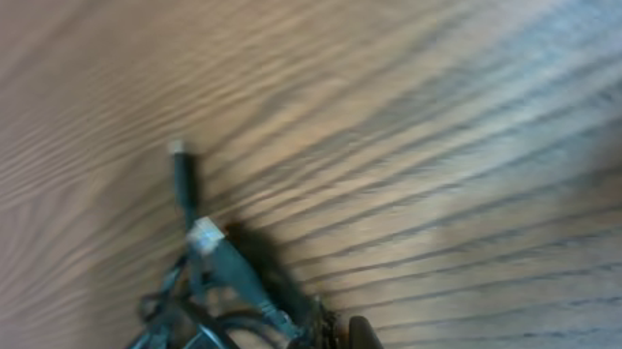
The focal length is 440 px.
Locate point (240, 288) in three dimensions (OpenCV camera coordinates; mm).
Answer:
(-29, 47, 186)

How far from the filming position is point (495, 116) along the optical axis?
12.8 centimetres

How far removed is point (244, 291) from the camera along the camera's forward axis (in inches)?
7.28

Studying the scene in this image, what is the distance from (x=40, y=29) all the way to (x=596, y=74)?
0.989ft

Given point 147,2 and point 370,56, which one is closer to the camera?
point 370,56

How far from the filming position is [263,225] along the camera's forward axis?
190 millimetres

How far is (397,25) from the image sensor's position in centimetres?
14.3

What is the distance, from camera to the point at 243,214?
196mm

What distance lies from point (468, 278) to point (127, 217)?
0.188 metres

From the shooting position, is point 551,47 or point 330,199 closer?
point 551,47

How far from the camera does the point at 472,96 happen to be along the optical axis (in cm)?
13.1

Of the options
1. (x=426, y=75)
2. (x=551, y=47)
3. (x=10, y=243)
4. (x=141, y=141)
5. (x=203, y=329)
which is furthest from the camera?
(x=10, y=243)

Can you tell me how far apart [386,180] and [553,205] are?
0.175 ft

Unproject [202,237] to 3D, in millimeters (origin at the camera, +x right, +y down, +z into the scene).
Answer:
(-45, 27, 191)

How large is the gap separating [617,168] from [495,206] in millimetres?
34

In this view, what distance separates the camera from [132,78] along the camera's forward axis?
23.2 cm

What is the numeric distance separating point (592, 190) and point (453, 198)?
3.9 centimetres

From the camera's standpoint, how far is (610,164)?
0.111 meters

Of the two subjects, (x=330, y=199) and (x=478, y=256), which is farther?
(x=330, y=199)

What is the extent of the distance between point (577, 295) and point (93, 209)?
0.254m

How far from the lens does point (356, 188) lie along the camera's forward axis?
0.160 meters

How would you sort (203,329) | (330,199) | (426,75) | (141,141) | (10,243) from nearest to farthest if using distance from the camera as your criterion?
(426,75) → (330,199) → (203,329) → (141,141) → (10,243)

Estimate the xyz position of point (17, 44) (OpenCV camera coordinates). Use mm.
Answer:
(-191, -85, 303)
